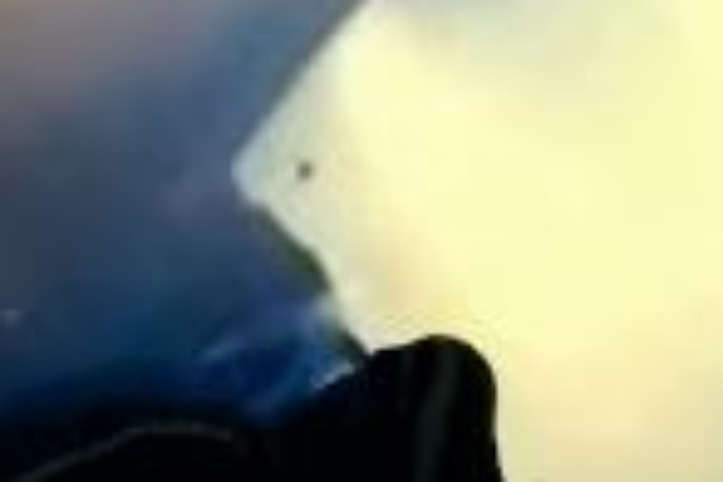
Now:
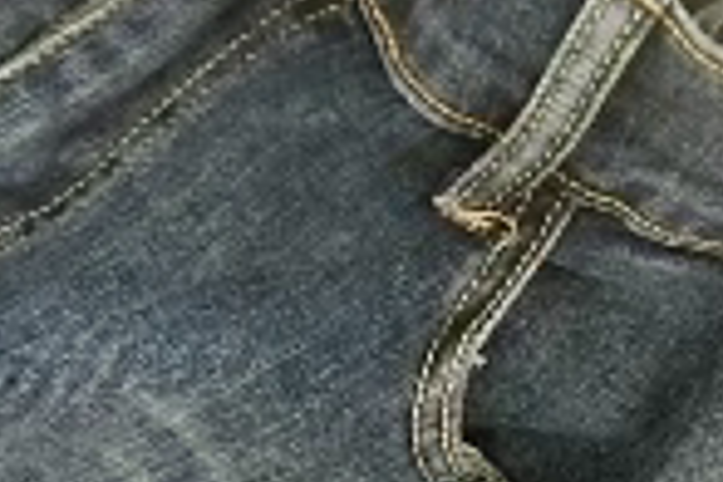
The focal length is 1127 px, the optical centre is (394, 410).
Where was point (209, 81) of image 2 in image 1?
out of view
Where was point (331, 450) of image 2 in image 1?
out of view
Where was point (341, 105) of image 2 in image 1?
out of view
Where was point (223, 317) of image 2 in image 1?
out of view
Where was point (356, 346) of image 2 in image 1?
out of view
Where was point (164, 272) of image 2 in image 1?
out of view
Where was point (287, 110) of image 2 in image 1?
out of view
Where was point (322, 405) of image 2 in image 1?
out of view
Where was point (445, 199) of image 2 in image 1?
out of view
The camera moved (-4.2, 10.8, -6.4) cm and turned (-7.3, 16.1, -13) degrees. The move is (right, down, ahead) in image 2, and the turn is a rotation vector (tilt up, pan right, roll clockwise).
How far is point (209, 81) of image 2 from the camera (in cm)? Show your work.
Match in image 1: out of view, so can't triangulate
Depth by eye ≈ 20.2 cm
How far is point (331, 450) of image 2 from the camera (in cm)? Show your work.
Match in image 1: out of view, so can't triangulate
Depth by eye ≈ 21.9 cm
